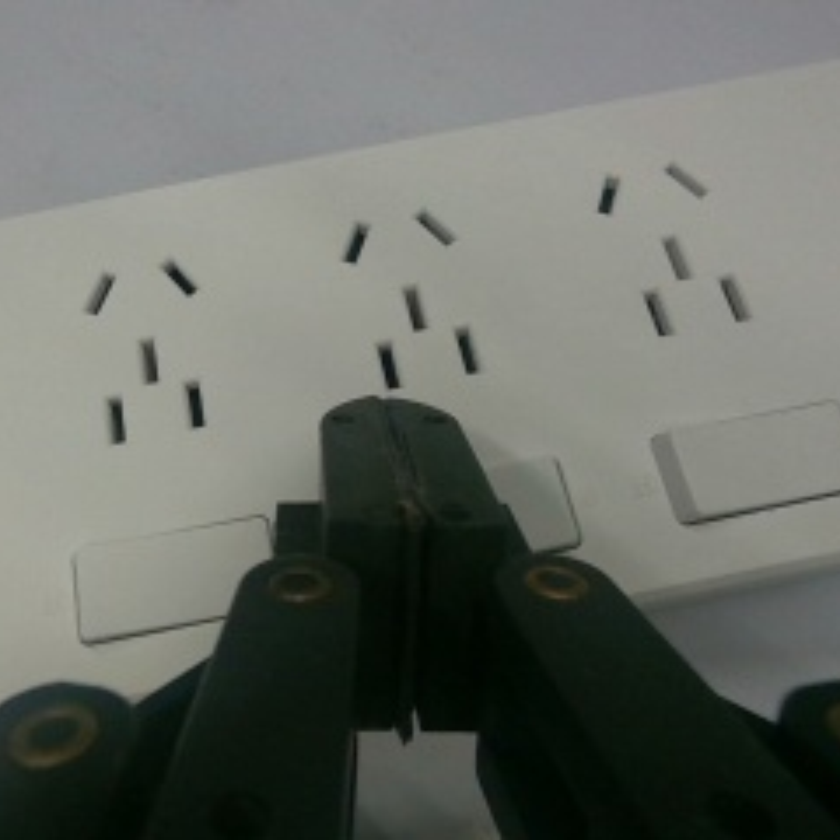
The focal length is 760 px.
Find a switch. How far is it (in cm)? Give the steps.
Pixel: (775, 460)
Edges: (753, 417), (771, 506)
Span in the image = sqrt((771 - 753)**2 + (506 - 417)**2) = 91 px
True span ~ 1.3 cm
Distance = focal length * true span / span in the image = 760 * 1.3 / 91 = 10.9 cm
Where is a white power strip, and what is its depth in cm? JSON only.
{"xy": [659, 278], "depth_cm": 12.3}
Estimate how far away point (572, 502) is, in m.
0.112
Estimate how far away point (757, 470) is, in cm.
11.1
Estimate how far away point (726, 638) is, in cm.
12.7
